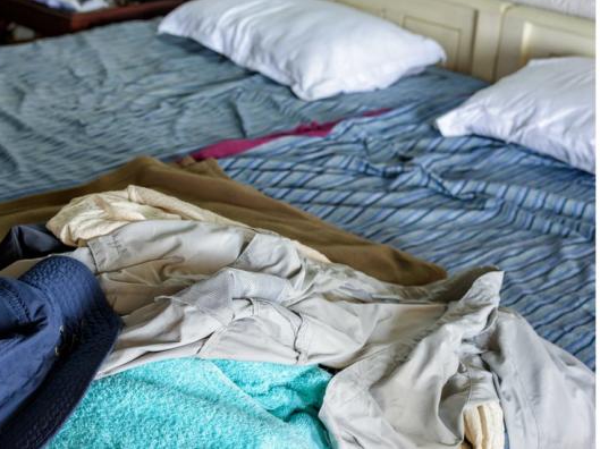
**Question:** Say the depth of the white pillow at (535, 110). Measure in feet.
**Answer:** Estimated at 9.3 feet.

